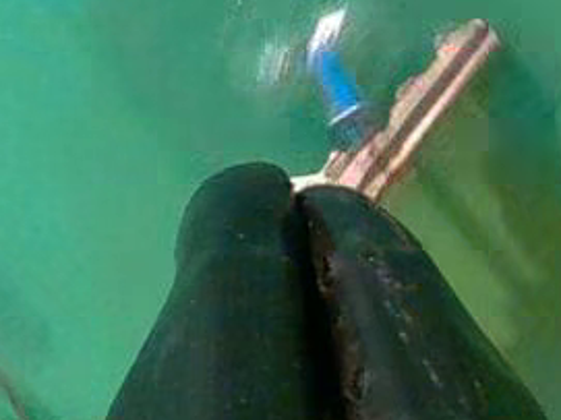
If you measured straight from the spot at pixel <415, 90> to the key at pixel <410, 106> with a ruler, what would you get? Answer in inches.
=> around 0.1 inches
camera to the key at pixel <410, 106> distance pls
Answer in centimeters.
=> around 10.9 centimeters
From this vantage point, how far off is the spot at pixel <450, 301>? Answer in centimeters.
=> around 7.5 centimeters
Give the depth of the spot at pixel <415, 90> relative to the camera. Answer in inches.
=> around 4.3 inches
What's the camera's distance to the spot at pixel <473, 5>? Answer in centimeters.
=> around 10.3 centimeters
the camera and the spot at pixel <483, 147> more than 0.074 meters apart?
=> yes
